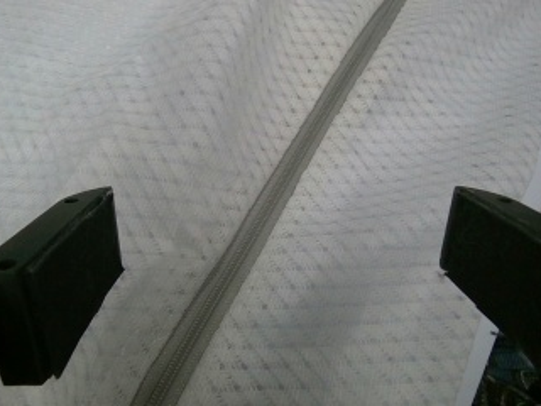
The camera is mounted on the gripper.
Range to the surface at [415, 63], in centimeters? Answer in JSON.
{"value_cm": 17.8}

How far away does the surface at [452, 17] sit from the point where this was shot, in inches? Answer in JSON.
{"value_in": 7.6}

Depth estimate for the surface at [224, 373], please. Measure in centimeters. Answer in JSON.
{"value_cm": 12.3}

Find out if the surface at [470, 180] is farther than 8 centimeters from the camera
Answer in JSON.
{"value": true}

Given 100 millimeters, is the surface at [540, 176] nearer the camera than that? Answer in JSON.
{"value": false}

